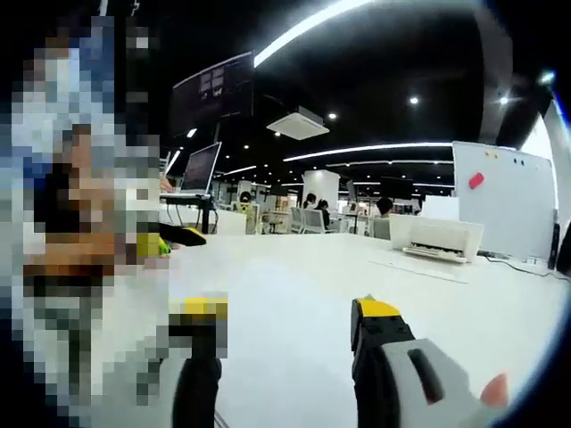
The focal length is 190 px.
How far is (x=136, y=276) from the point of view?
0.20 m

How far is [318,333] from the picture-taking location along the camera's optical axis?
0.525 feet

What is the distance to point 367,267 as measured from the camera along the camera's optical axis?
0.42 meters

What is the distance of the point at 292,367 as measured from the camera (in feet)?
0.36

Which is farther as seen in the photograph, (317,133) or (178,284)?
(317,133)

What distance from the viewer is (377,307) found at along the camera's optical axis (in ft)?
0.29

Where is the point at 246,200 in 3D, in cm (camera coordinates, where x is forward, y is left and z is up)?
(285.0, 61.0, 25.2)

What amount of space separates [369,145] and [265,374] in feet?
15.37

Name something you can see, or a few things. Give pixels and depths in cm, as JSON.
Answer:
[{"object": "white printer", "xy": [442, 239], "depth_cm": 54.3}, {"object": "loose sheet", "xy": [419, 267], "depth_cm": 41.0}, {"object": "bare white table", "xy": [294, 276], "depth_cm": 33.0}]

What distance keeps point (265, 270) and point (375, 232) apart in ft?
7.55

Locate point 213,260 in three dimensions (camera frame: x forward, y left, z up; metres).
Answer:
(0.362, 0.151, -0.092)

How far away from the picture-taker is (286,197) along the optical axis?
539.2 cm

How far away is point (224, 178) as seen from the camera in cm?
496.1

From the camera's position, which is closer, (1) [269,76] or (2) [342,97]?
(1) [269,76]

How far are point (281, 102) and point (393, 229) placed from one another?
3.07 m

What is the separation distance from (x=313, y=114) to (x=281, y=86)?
0.88 m

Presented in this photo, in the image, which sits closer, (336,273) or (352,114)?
(336,273)

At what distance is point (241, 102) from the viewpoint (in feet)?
2.31
